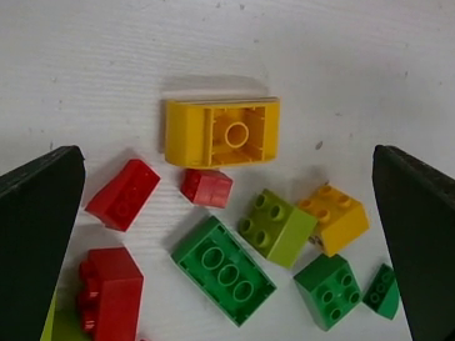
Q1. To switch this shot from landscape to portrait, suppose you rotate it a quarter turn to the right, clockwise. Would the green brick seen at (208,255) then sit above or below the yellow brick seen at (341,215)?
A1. above

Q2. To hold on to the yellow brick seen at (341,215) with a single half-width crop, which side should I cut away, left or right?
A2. left

